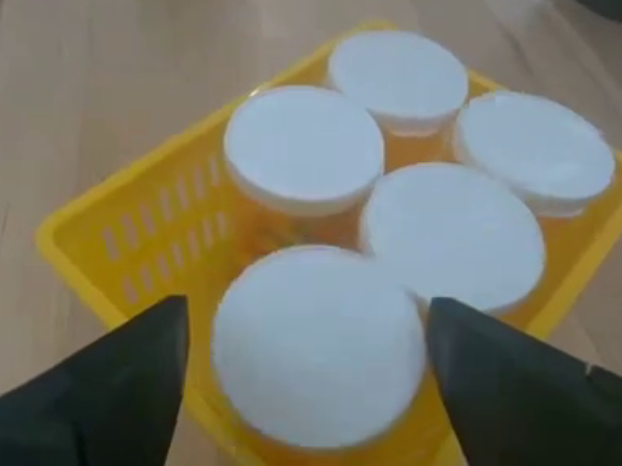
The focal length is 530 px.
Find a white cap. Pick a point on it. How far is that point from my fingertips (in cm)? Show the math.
Where the fingertips would meet: at (310, 333), depth ~ 10.9 cm
White cap: at (317, 336), depth ~ 11.4 cm
Forward = object depth - fingertip depth = 11.4 - 10.9 = 0.5 cm
Right of the fingertips ~ 0.2 cm
Down from the fingertips ~ 0.2 cm
Straight-line distance = sqrt(forward**2 + right**2 + down**2) = sqrt(0.5**2 + 0.2**2 + 0.2**2) = 0.6 cm
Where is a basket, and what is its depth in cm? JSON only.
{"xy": [137, 242], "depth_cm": 16.4}
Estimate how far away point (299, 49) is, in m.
0.287
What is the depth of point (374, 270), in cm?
12.4
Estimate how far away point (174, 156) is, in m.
0.159
